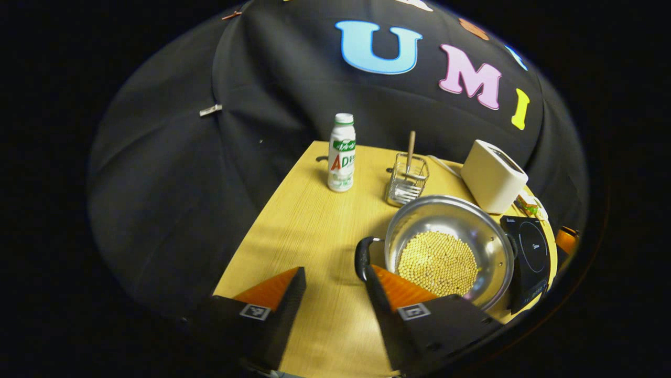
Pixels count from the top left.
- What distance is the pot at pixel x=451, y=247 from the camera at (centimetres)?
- 28.0 centimetres
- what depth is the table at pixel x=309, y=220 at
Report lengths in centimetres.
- 33.4 centimetres
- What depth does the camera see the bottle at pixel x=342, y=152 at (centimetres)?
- 33.2 centimetres
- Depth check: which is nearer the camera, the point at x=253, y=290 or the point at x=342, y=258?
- the point at x=253, y=290
